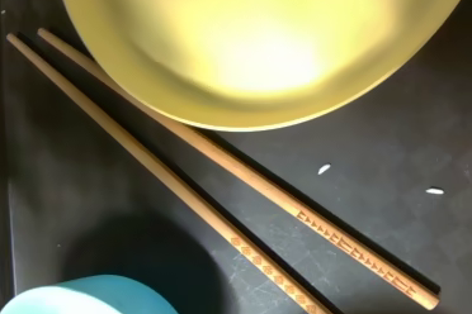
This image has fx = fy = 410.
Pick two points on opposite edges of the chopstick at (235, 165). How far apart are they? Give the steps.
Physical size ≈ 24.1 cm
Endpoints: (39, 29), (436, 305)
Apparent size = √((436 - 39)² + (305 - 29)²) = 484 px
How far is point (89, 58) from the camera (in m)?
0.215
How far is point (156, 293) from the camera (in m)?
0.231
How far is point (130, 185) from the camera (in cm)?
22.6
